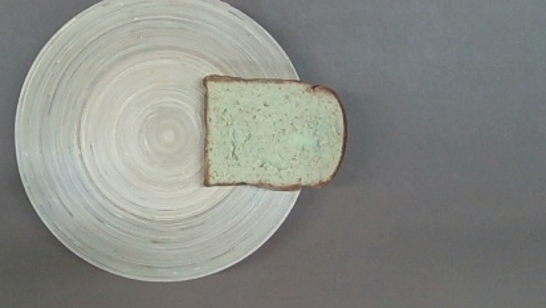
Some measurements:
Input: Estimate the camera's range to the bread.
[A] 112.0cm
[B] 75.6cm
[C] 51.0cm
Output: [C]
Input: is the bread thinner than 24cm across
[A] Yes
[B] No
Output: [A]
